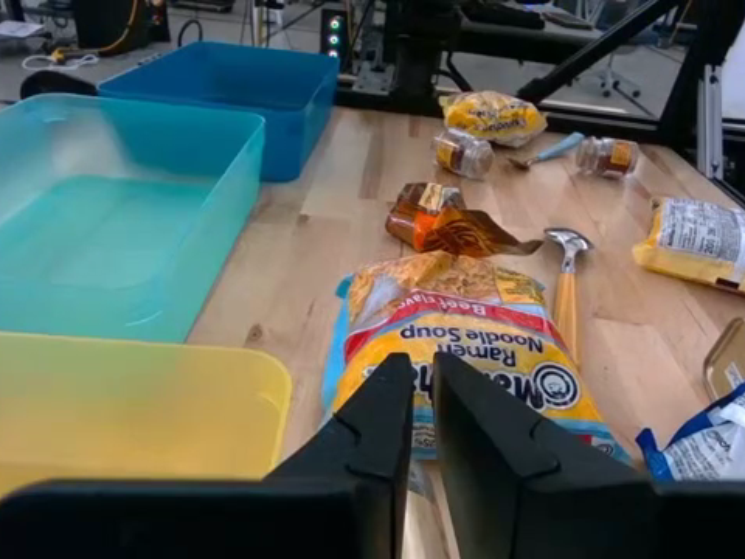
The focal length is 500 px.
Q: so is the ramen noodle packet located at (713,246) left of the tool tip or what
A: Nope
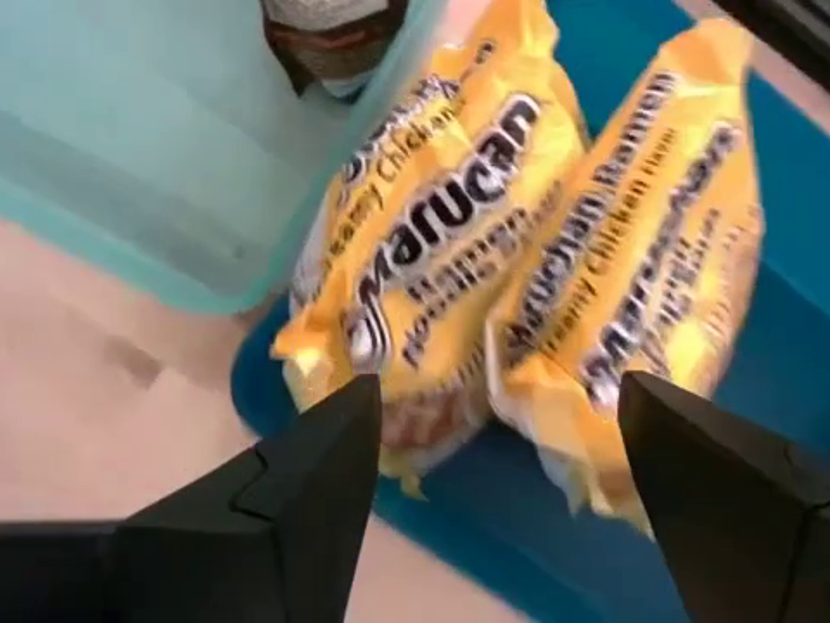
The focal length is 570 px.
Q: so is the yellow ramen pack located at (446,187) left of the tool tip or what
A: Yep
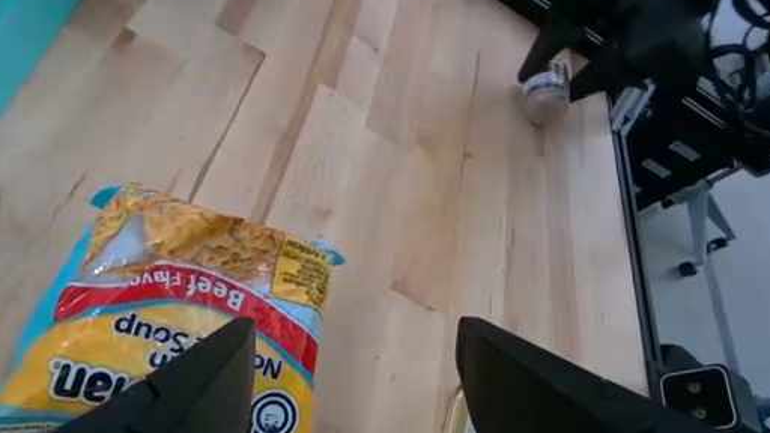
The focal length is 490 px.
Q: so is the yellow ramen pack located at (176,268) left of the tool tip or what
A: Yep
